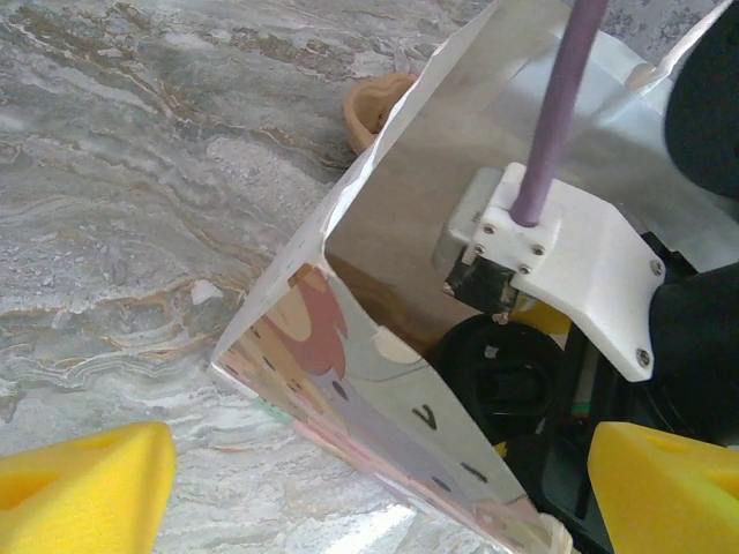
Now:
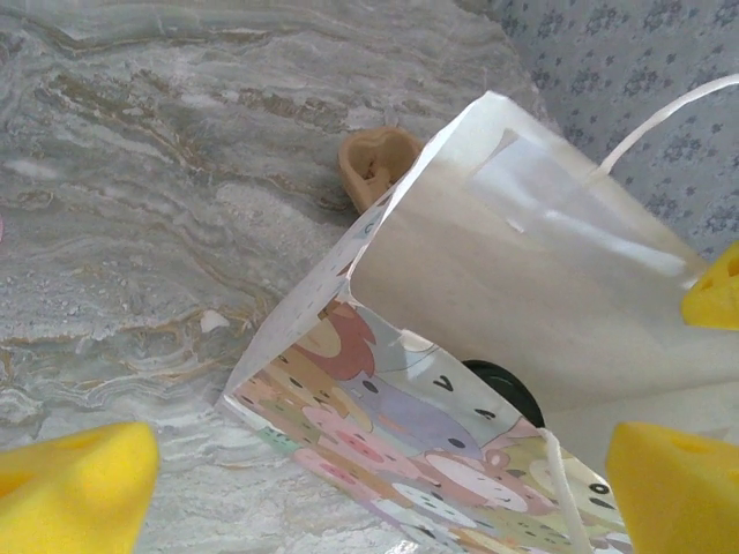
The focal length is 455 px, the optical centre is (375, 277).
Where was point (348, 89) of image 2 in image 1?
[354, 30]
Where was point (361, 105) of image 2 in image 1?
[369, 49]
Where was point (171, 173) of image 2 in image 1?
[155, 125]
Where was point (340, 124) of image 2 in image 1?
[345, 70]
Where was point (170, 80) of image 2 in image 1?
[152, 16]
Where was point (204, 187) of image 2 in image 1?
[193, 141]
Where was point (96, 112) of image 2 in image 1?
[66, 53]
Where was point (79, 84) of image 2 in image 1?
[45, 19]
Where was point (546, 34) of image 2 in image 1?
out of view
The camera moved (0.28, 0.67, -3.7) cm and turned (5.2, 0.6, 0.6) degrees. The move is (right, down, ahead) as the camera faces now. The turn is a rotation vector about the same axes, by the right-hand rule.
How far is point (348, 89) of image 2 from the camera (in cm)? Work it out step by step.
Same point in image 1: (354, 30)
Lens distortion: small
Corrected for the turn = (354, 30) rotated by (-5.2, -0.6, -0.6) degrees = (348, 81)
Shift in y = 81 - 89 = -8 px, too small to triangulate
Depth ≈ 52.6 cm
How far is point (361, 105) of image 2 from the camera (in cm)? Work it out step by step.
Same point in image 1: (369, 49)
Lens distortion: small
Corrected for the turn = (369, 49) rotated by (-5.2, -0.6, -0.6) degrees = (362, 99)
Shift in y = 99 - 105 = -6 px, too small to triangulate
Depth ≈ 52.7 cm
